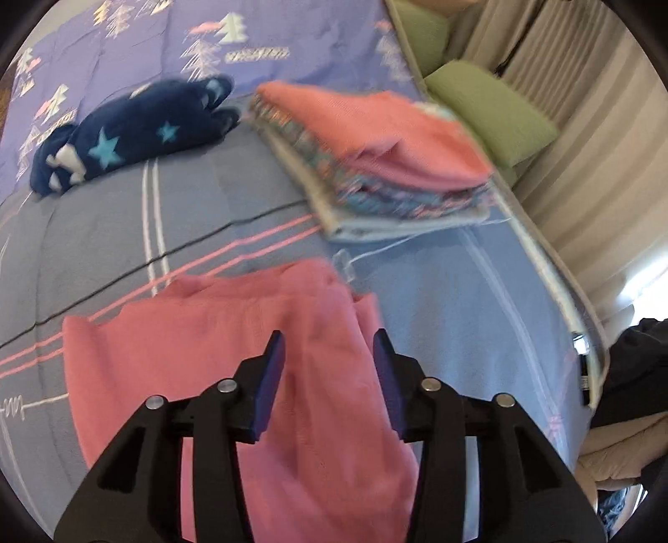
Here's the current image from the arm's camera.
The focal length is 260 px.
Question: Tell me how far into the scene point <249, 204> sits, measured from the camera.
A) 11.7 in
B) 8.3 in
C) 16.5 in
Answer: B

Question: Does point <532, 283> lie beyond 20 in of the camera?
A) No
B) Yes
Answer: A

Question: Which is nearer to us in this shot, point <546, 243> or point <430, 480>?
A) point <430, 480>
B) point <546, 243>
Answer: A

